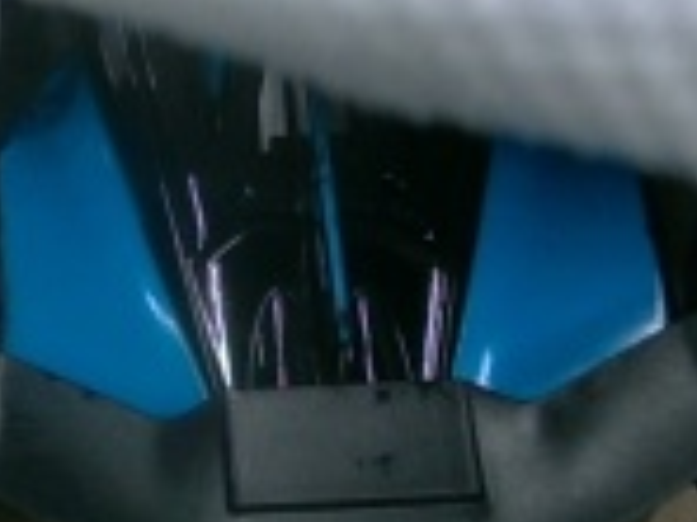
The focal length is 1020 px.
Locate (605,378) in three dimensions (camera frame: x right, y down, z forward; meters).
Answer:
(0.016, 0.007, 0.070)

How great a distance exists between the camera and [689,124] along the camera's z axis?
0.066m

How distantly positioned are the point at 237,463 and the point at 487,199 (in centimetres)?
2.7

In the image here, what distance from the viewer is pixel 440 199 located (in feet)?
0.250

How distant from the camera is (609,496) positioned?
0.217ft

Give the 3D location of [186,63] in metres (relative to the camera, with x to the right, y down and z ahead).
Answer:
(-0.013, -0.015, 0.078)

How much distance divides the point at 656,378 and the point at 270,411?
0.025 meters

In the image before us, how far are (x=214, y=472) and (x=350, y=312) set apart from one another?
15 millimetres

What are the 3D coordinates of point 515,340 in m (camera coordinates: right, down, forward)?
(0.011, 0.005, 0.072)

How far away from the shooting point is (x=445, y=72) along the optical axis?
0.065 metres

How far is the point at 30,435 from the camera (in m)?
0.062

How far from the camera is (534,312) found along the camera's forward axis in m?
0.073

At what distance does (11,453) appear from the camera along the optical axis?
0.203ft

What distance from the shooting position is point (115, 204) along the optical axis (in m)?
0.073

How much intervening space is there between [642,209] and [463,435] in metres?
0.024

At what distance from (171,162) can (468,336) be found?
0.025 meters

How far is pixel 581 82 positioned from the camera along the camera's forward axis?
64mm
